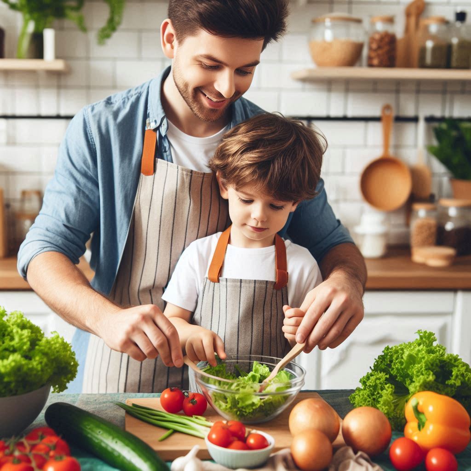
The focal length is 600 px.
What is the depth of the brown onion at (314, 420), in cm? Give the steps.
Opposite edges: (288, 420), (340, 420)
True size ≈ 9.2 cm
Apparent size = 340 - 288 = 52 px
Depth = focal length · true size / apparent size = 600 · 9.2 / 52 = 106.2 cm
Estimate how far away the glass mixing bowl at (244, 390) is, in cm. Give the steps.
Opposite edges: (192, 374), (305, 374)
True size ≈ 21.2 cm
Apparent size = 305 - 192 = 113 px
Depth = focal length · true size / apparent size = 600 · 21.2 / 113 = 112.6 cm
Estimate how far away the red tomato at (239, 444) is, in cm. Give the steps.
Opposite edges: (227, 447), (249, 449)
True size ≈ 3.7 cm
Apparent size = √((249 - 227)² + (449 - 447)²) = 22 px
Depth = focal length · true size / apparent size = 600 · 3.7 / 22 = 100.9 cm
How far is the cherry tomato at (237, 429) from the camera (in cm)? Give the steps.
Opposite edges: (232, 420), (243, 441)
True size ≈ 4.0 cm
Apparent size = √((243 - 232)² + (441 - 420)²) = 24 px
Depth = focal length · true size / apparent size = 600 · 4.0 / 24 = 100.0 cm
